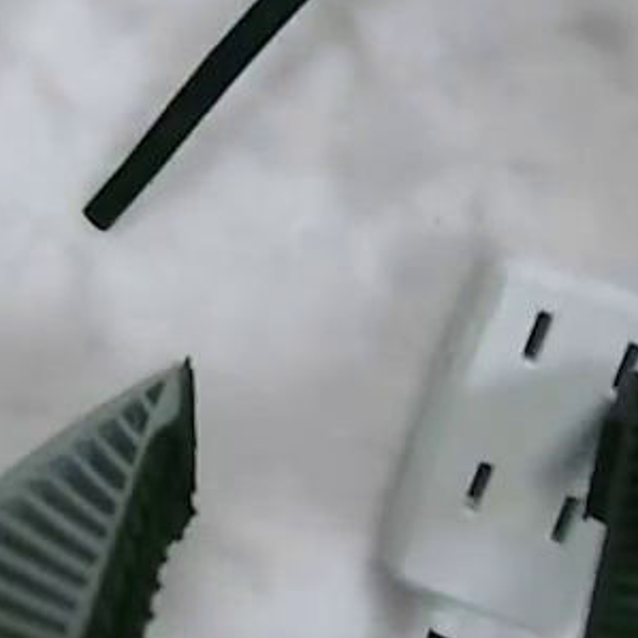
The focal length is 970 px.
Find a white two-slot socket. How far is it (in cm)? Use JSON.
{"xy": [491, 536], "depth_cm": 13.6}
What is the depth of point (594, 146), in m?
0.132
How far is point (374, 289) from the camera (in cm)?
14.0
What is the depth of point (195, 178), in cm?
14.1
